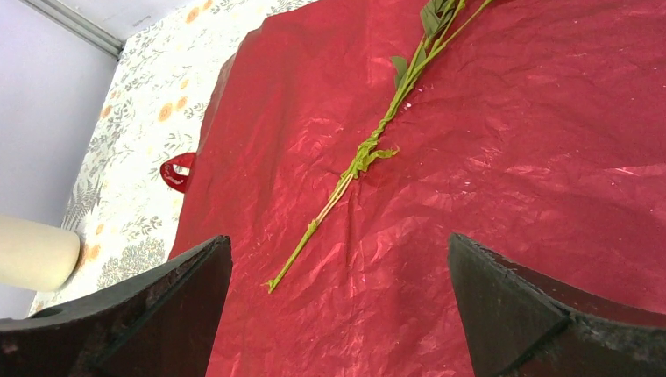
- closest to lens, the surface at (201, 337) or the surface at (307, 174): the surface at (201, 337)
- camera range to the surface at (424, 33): 363 mm
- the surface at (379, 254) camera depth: 310 mm
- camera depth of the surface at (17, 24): 743 mm
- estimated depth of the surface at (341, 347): 300 mm
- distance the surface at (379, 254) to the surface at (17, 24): 861 mm
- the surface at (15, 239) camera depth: 536 mm
